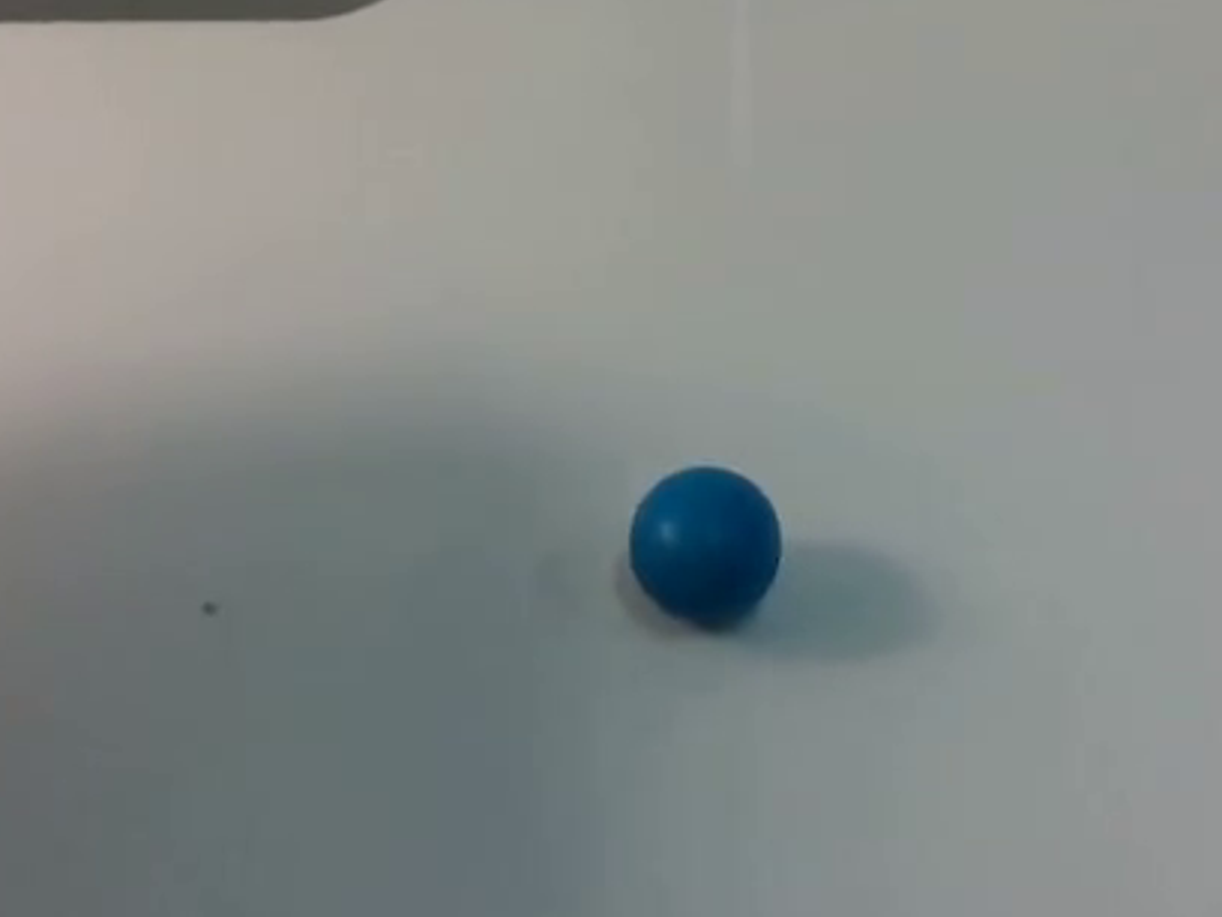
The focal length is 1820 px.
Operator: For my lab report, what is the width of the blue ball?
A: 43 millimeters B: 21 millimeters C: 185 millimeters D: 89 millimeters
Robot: A
